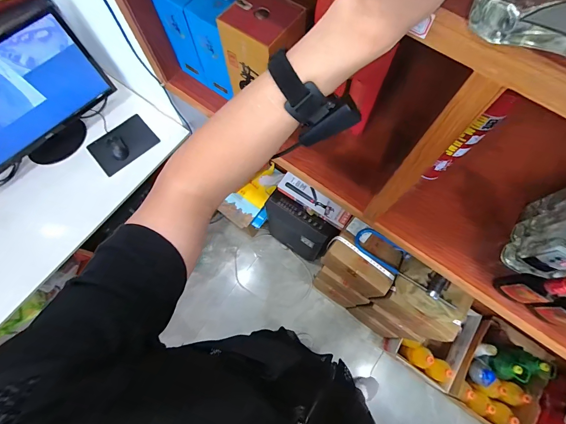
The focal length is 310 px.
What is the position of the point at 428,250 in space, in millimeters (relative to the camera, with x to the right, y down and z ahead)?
(333, 87, 702)

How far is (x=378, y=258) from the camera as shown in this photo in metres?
0.996

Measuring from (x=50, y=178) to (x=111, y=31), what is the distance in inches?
24.99

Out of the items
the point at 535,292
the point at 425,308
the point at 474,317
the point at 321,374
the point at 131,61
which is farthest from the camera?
the point at 474,317

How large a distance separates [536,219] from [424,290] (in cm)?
35.8

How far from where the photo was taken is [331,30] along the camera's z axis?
0.876ft

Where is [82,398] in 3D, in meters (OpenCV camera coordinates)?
(-0.124, 0.116, 0.202)

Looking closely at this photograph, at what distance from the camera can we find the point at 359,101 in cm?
68.3

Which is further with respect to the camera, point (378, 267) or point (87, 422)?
point (378, 267)

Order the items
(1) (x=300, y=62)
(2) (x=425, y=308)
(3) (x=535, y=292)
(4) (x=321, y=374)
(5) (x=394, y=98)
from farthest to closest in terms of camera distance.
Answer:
(2) (x=425, y=308) → (5) (x=394, y=98) → (3) (x=535, y=292) → (4) (x=321, y=374) → (1) (x=300, y=62)

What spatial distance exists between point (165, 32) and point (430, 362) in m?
1.500

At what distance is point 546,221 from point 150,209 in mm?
732

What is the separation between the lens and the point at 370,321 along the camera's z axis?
55.92 inches

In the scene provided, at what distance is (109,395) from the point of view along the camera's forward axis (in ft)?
0.704

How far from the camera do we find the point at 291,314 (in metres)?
1.702

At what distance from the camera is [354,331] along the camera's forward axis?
1599 mm

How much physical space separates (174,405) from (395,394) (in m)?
1.567

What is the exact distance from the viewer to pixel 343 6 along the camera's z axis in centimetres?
25.8

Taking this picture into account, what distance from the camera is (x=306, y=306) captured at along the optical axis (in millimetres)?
1666

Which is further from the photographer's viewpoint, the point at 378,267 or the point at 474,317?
the point at 474,317

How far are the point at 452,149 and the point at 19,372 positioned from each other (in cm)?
68.2

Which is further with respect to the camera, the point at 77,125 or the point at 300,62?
the point at 77,125

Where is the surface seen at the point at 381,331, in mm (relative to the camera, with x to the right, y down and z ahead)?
(450, 541, 1417)
